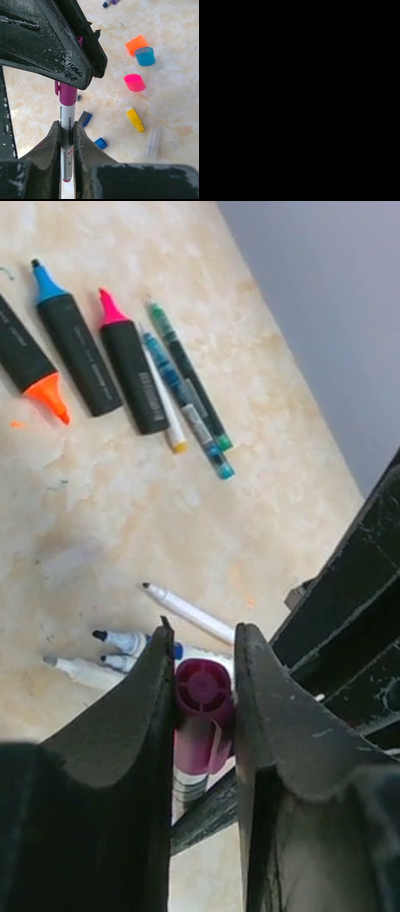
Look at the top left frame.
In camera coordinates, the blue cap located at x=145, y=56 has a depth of 0.27 m.
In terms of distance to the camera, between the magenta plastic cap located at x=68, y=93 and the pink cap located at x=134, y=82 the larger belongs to the pink cap.
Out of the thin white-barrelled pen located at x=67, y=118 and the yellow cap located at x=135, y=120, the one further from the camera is the yellow cap.
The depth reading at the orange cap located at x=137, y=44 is 0.30 m.
